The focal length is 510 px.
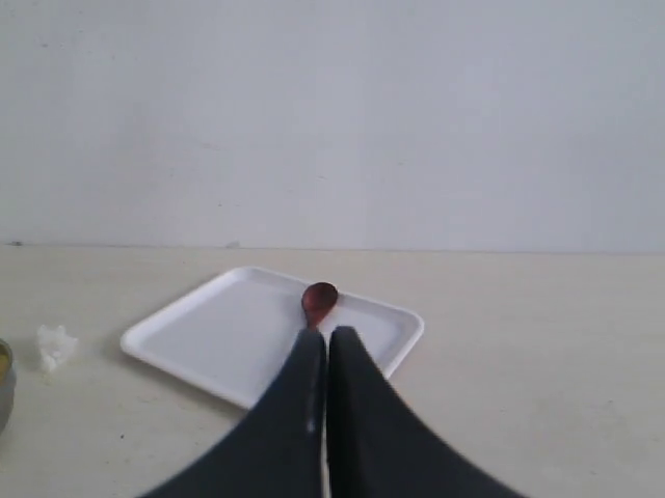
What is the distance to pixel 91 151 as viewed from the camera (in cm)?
68.5

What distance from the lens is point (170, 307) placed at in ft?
1.83

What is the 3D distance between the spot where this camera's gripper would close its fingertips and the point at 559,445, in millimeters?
338

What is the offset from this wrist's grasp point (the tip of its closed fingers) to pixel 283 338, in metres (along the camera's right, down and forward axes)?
(-0.047, 0.080, 0.393)

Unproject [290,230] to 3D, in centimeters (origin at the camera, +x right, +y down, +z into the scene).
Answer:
(-5.5, 0.5, 70.3)

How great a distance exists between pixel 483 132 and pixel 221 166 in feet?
1.09

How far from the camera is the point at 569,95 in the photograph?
1.937 ft

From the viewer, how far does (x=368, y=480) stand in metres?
0.06

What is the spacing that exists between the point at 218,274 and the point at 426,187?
11.32 inches

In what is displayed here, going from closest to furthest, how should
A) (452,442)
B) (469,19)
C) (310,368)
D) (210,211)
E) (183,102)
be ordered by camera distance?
1. (310,368)
2. (452,442)
3. (469,19)
4. (183,102)
5. (210,211)

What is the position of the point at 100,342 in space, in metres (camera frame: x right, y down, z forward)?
(-0.232, 0.117, 0.522)

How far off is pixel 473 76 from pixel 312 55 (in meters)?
0.19

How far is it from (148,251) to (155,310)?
0.17 m

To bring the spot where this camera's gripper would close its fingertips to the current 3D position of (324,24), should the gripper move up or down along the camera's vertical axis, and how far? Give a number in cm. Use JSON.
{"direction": "up", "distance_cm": 26.3}

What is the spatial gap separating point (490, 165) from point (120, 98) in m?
0.47

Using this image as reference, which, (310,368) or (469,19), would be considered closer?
(310,368)

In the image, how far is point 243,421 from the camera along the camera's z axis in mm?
78

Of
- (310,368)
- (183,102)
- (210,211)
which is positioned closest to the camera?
(310,368)

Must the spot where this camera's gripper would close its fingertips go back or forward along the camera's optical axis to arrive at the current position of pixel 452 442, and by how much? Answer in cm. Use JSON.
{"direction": "forward", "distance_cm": 26.8}

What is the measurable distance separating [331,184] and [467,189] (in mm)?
173

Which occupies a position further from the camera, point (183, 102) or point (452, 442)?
point (183, 102)

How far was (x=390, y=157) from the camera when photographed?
2.112ft

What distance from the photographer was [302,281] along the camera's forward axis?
60.4 cm

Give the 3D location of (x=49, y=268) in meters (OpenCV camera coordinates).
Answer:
(-0.373, 0.055, 0.686)

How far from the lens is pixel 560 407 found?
16.51 inches

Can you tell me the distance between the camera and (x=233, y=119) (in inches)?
25.45
